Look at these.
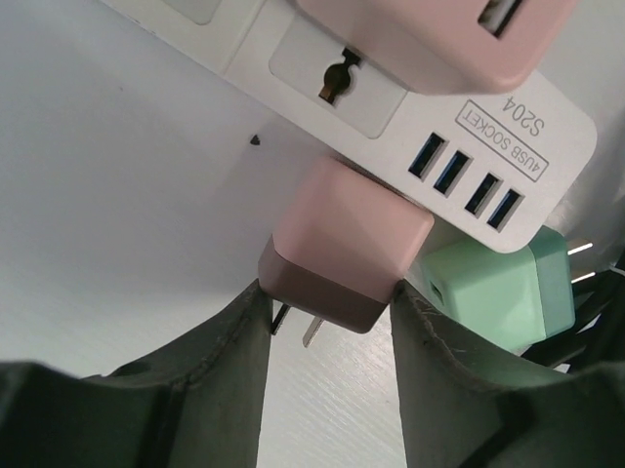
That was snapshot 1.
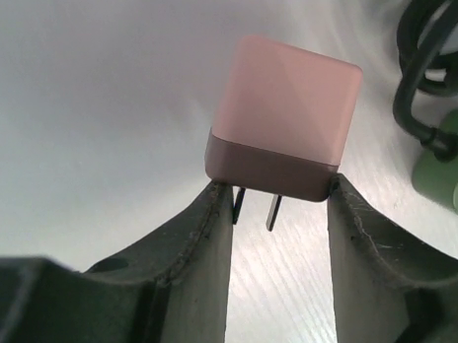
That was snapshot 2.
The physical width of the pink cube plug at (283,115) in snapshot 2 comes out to 4 cm.
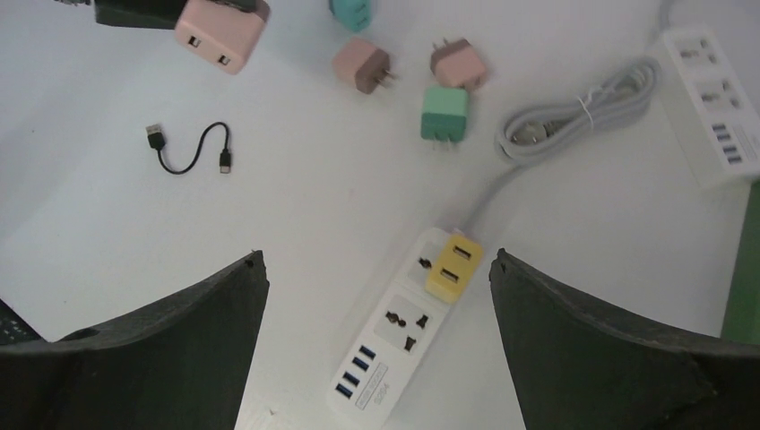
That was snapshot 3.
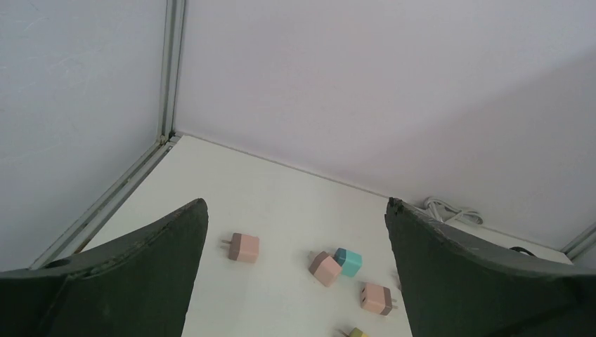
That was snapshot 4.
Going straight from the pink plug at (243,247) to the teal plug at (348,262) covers 18 cm.
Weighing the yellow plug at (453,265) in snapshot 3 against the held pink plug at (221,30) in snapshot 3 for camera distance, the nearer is the held pink plug.
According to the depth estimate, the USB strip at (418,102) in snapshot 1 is 11 cm from the camera.
